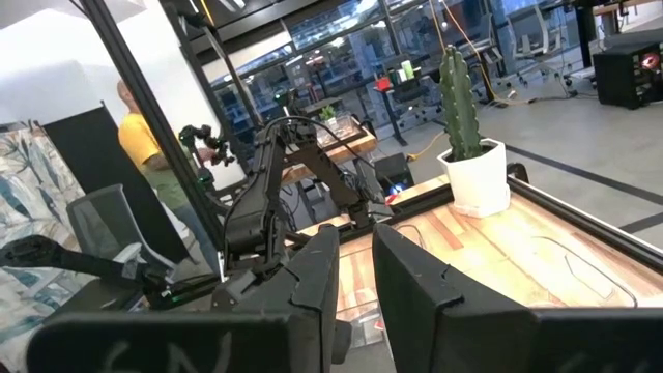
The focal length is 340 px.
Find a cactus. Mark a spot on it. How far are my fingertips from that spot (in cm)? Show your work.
Where the fingertips would meet: pixel (362, 240), depth: about 10.9 cm
Cactus: pixel (454, 78), depth: about 67.7 cm
Ahead = object depth - fingertip depth = 67.7 - 10.9 = 56.8 cm
Right of the fingertips: about 24.0 cm
Down from the fingertips: about -23.0 cm
Distance = sqrt(ahead^2 + right^2 + down^2) = sqrt(56.8^2 + 24.0^2 + (-23.0)^2) = 65.8 cm
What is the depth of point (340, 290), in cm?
71.0
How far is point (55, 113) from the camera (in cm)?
306.0
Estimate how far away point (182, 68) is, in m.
3.794
